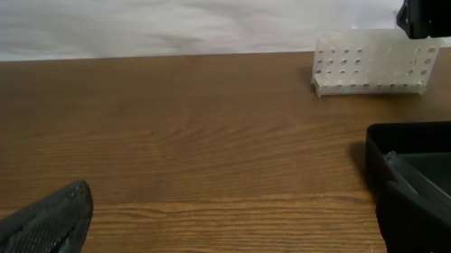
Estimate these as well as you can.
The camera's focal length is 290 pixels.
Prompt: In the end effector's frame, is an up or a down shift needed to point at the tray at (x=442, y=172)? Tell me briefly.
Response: Go down.

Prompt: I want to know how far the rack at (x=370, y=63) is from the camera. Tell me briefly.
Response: Its depth is about 459 millimetres.

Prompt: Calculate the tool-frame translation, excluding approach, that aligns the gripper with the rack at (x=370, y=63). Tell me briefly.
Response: Move 192 millimetres to the right and 93 millimetres down.

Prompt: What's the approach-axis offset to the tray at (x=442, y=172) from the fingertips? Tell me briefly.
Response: Roughly 202 millimetres.

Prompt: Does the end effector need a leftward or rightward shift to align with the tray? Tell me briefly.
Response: Right for the tray.

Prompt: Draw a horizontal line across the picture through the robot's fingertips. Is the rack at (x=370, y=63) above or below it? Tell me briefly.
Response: The rack at (x=370, y=63) appears above the robot's fingertips in the picture.

